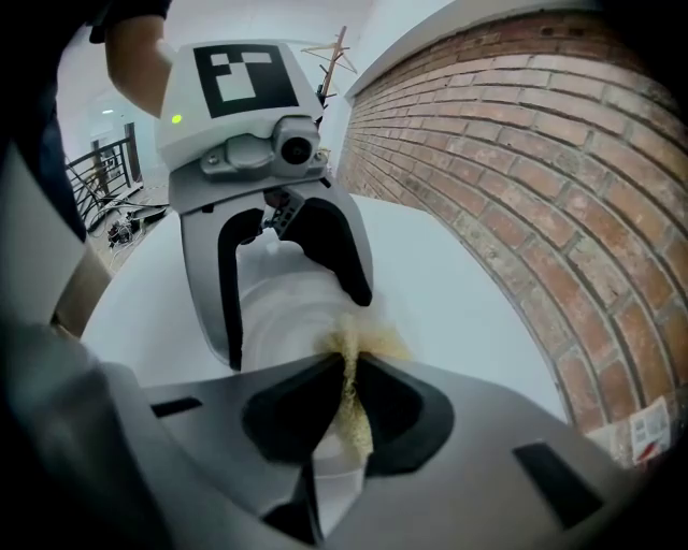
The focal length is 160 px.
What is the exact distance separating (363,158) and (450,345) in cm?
135.0

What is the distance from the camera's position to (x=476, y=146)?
0.282m

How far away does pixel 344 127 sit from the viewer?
6.067 ft

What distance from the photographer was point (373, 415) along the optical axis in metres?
0.063

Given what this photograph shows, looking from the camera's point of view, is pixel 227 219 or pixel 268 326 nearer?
pixel 227 219

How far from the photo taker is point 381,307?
0.163m

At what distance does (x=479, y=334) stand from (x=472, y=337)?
0.76 inches

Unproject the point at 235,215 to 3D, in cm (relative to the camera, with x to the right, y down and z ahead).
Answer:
(-7.9, -4.1, 9.7)

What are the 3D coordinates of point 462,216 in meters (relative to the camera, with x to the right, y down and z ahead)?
(0.292, -0.146, 0.351)

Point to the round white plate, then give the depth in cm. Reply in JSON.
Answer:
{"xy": [281, 317], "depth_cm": 12.5}

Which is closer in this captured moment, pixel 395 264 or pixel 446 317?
pixel 446 317

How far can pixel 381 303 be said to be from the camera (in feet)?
0.547

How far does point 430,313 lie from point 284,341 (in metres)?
0.156

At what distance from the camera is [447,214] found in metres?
0.399

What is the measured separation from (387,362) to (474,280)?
0.913ft

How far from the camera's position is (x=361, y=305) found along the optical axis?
144 millimetres

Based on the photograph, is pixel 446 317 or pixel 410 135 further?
pixel 410 135

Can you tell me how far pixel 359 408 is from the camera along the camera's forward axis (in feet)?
0.250
